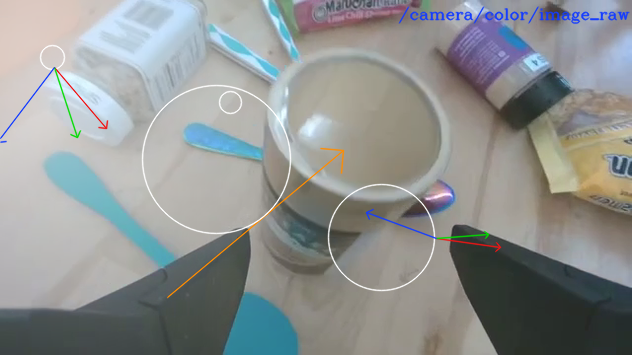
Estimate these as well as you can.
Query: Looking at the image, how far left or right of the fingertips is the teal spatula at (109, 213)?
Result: About 12.4 centimeters to the left.
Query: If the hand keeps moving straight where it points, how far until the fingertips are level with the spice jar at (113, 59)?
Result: 8.4 centimeters.
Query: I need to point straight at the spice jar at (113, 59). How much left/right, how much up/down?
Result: About 12.0 centimeters to the left and 5.8 centimeters up.
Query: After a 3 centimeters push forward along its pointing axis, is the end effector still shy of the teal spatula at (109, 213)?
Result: Yes.
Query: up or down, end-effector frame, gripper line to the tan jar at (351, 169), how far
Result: Moving 2.9 centimeters up aligns it.
